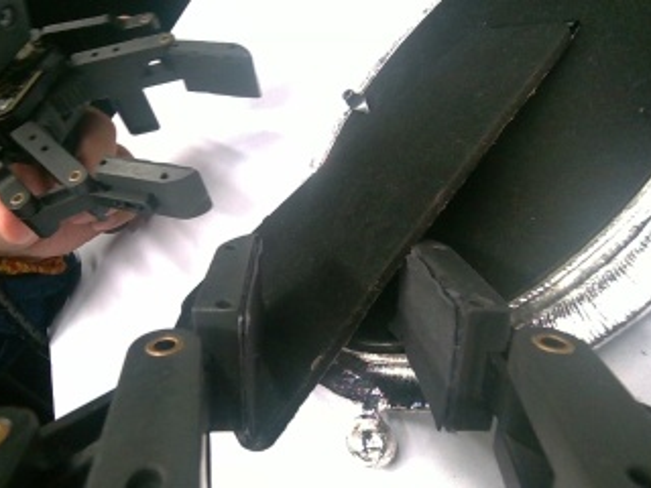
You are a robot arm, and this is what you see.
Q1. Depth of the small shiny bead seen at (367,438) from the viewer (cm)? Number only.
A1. 11.7

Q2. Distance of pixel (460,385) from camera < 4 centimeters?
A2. No

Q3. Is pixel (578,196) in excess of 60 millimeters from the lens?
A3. Yes

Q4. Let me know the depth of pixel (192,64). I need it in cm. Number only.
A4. 20.2

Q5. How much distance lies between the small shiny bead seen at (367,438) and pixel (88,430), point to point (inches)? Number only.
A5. 3.0

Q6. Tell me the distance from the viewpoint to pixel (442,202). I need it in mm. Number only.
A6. 91

